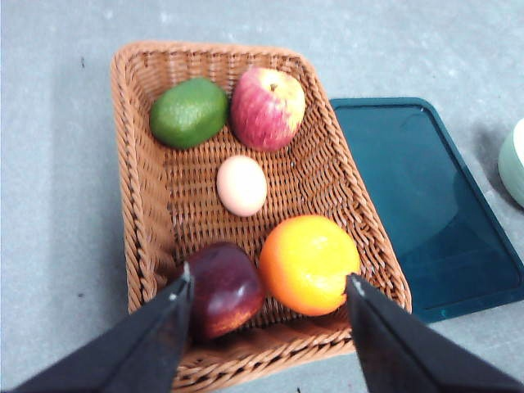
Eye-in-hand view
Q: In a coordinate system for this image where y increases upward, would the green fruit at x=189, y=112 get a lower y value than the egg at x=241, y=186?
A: No
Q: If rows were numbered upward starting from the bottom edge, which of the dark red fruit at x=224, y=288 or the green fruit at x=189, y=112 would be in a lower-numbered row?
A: The dark red fruit
